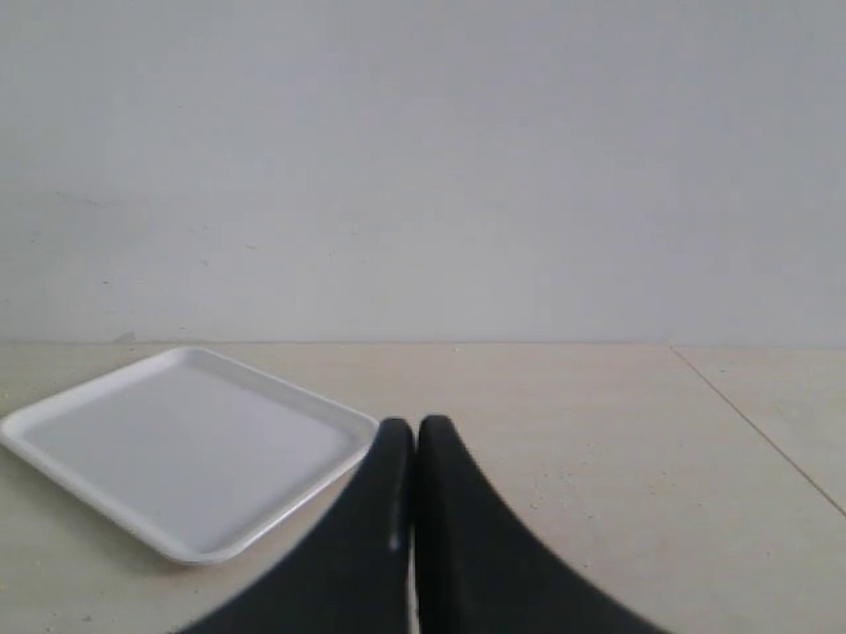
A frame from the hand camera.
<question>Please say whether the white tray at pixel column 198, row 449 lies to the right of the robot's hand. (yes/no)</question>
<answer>no</answer>
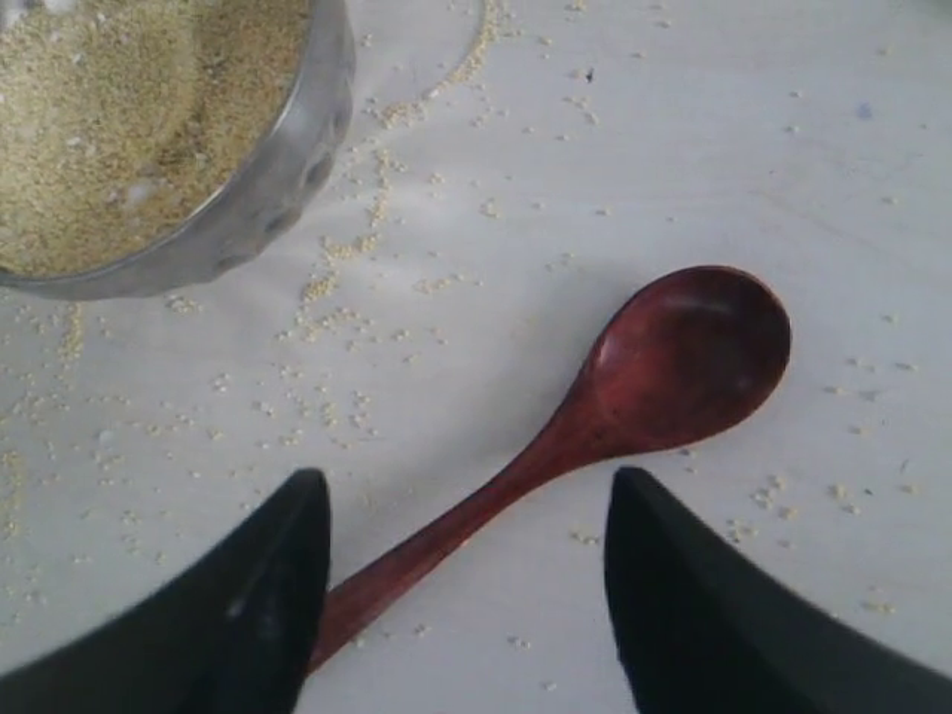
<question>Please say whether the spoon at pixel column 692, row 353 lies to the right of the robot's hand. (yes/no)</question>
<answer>yes</answer>
